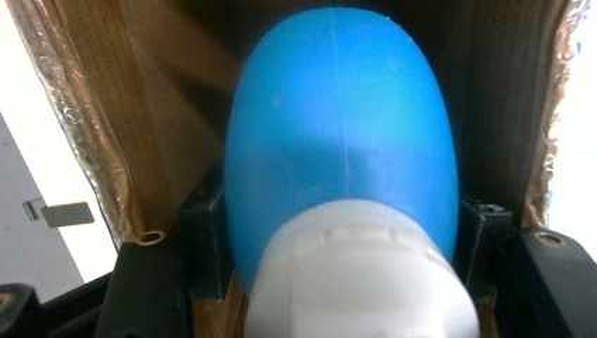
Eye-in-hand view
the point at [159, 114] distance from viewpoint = 3.5 in.
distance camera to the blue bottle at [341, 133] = 2.7 in.
